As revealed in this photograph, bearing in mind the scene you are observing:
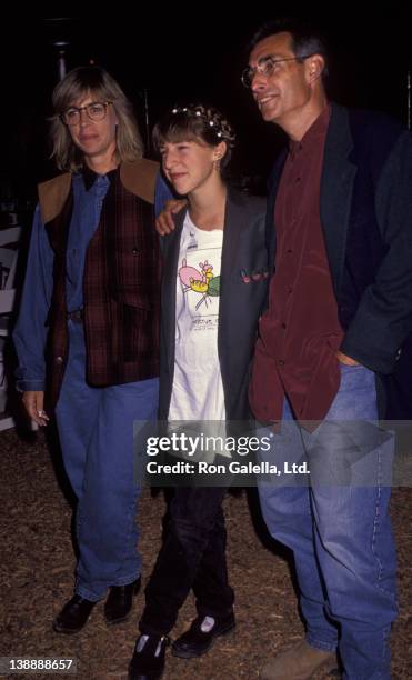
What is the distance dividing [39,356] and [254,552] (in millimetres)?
1662

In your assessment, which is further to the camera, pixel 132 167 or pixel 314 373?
pixel 132 167

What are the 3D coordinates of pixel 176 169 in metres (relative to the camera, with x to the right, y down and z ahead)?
(-0.11, -0.64, 2.68)

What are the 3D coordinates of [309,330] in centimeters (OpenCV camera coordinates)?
(35, -3, 241)

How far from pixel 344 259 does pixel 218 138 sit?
2.55 feet

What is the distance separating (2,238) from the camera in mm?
7246

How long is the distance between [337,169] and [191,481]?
4.22 feet

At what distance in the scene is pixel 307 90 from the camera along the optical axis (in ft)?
8.05

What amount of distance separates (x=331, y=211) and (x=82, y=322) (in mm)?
1222

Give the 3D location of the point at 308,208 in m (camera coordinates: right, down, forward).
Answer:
(0.34, -0.44, 2.37)

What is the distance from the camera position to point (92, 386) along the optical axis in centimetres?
296

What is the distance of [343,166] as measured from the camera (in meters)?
2.28

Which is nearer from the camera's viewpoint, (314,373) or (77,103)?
(314,373)

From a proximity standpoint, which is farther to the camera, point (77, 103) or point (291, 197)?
point (77, 103)

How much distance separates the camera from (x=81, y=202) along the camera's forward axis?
10.0 feet

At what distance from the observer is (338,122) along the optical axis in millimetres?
2363

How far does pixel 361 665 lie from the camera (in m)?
2.46

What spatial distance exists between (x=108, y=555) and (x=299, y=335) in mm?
1457

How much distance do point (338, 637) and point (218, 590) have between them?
0.54 meters

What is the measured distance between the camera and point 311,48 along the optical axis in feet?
8.02

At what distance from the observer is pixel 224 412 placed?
108 inches
